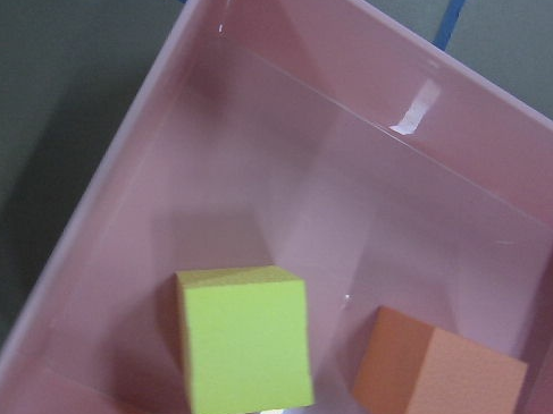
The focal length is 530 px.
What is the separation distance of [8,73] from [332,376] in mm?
270

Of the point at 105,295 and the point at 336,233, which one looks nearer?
the point at 105,295

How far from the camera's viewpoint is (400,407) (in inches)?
11.62

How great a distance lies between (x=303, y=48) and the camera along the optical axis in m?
0.295

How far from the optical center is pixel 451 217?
14.34 inches

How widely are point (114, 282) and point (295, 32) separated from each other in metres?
0.177

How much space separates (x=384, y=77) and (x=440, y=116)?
41 mm

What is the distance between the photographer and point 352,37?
26.1 centimetres

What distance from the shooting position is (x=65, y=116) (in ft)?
0.995

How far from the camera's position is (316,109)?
1.116ft

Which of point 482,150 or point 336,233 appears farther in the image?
point 336,233

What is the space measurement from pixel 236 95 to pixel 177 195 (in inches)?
2.86

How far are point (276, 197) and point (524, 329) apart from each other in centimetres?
19.8

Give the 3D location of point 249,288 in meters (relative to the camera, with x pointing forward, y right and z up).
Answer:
(0.258, -0.013, -0.040)

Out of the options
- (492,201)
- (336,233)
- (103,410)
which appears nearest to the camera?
(103,410)

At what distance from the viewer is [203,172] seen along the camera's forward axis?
1.055ft

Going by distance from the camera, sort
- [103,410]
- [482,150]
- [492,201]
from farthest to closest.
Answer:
[492,201], [482,150], [103,410]

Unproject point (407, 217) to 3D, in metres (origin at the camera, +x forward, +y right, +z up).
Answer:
(0.356, 0.086, -0.007)

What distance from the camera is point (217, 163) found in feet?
1.062

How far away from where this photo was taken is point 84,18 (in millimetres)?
306

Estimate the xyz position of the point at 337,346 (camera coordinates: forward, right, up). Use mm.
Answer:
(343, 39, -89)

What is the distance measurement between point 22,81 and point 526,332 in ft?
1.205

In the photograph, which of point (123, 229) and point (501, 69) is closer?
point (123, 229)
